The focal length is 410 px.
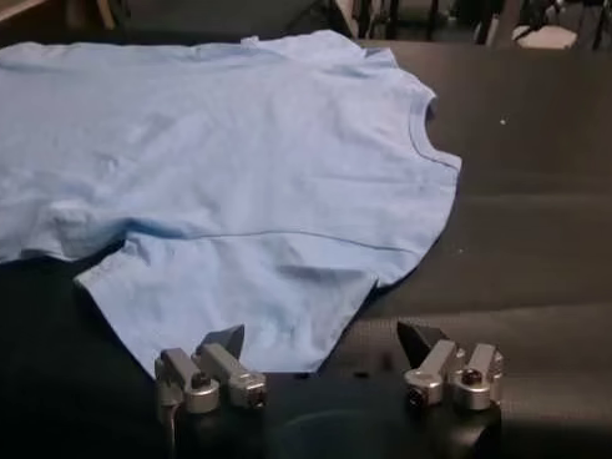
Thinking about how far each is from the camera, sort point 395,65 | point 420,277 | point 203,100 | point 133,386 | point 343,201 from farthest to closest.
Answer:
point 395,65
point 203,100
point 343,201
point 420,277
point 133,386

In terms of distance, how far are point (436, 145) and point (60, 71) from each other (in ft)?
1.479

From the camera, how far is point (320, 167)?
1.168ft

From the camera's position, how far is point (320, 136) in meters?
0.393

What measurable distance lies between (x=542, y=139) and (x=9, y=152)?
1.632 ft

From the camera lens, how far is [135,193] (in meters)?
0.324

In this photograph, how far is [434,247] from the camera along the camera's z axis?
0.290 m

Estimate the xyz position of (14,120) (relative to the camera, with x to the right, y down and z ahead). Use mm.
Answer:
(-292, -109, 411)

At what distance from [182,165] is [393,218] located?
184 mm

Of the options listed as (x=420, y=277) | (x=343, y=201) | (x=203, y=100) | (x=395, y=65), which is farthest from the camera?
(x=395, y=65)

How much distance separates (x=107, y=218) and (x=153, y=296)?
81 millimetres

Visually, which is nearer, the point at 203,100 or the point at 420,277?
the point at 420,277

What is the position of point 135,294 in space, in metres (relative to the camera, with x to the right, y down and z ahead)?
(-0.103, 0.040, 0.248)

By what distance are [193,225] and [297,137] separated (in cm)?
14.4

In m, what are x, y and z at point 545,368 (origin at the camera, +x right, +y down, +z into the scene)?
(0.131, 0.076, 0.224)

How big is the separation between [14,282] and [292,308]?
0.593 ft

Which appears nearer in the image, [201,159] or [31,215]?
[31,215]

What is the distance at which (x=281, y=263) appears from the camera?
0.890 ft

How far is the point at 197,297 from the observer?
0.252 meters

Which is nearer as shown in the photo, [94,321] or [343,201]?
[94,321]

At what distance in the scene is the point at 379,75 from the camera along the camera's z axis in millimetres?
486

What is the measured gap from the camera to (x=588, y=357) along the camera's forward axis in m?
0.229

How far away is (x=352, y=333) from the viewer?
0.781 ft
